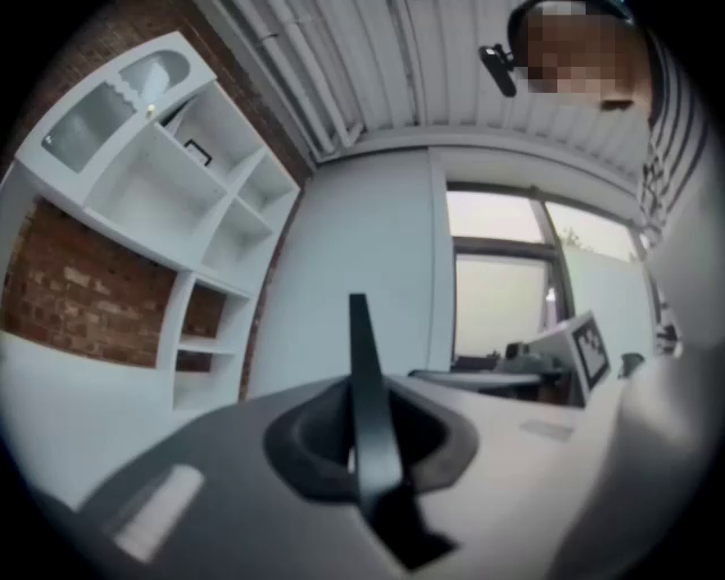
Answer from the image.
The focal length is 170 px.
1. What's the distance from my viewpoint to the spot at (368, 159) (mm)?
1306 millimetres
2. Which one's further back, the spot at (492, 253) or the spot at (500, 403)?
the spot at (492, 253)
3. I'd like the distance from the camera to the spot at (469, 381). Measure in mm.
97 millimetres
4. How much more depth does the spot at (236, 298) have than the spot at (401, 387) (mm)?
615 millimetres
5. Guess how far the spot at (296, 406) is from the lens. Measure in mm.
58 millimetres
